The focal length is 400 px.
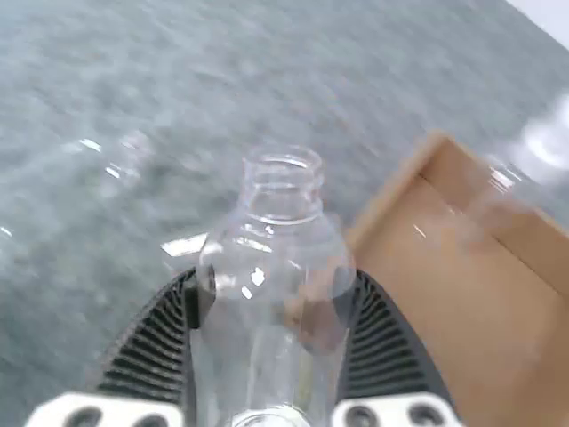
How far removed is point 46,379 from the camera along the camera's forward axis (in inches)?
9.10

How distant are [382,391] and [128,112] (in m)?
0.269

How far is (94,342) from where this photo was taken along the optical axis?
24.1 centimetres

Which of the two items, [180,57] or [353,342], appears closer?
[353,342]

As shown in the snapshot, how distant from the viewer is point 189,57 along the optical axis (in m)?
0.313

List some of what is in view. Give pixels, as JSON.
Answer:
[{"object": "clear bottle", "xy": [280, 214]}]

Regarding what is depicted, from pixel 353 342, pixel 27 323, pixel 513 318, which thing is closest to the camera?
pixel 353 342

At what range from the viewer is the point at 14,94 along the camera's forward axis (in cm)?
28.2

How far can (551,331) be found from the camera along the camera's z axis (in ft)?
0.935

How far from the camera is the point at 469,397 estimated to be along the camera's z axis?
26.2 cm

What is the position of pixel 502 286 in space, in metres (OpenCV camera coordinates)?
(0.153, 0.053, 0.293)

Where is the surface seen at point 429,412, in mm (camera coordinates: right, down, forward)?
(26, 38, 77)

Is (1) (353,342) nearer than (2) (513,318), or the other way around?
(1) (353,342)

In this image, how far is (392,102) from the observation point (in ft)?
1.089

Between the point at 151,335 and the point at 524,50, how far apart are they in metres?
0.428

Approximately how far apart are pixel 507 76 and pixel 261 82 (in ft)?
0.749

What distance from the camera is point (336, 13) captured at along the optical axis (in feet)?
1.161

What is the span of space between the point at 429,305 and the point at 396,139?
13.0 cm
